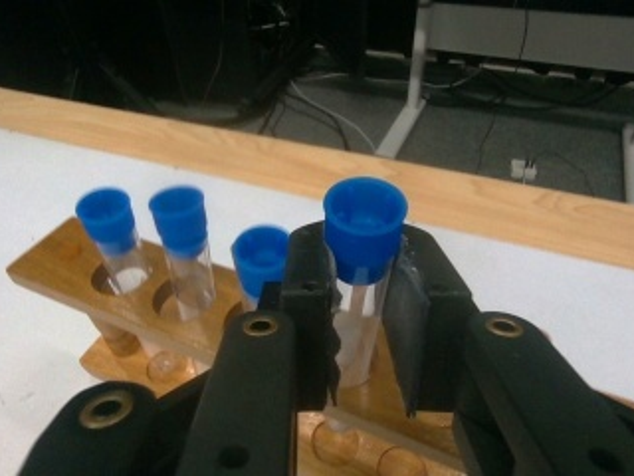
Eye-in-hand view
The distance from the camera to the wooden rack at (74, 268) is 17 centimeters.
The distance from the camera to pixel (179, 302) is 15 centimeters.
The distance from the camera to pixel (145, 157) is 41 centimeters.
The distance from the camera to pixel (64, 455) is 5 centimeters.
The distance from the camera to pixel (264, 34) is 165 centimeters.
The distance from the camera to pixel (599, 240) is 31 centimeters.
